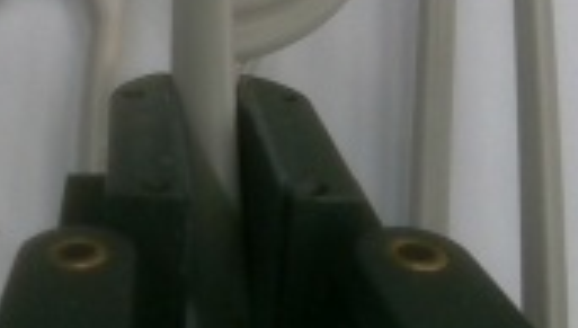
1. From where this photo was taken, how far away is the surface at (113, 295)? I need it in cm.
around 6.3 cm
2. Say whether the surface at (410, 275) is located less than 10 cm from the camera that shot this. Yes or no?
yes
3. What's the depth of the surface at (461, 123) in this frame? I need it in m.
around 0.231 m
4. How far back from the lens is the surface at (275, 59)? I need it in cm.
around 21.0 cm
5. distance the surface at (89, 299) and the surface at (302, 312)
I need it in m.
around 0.025 m
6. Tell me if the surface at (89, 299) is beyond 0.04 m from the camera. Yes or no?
yes
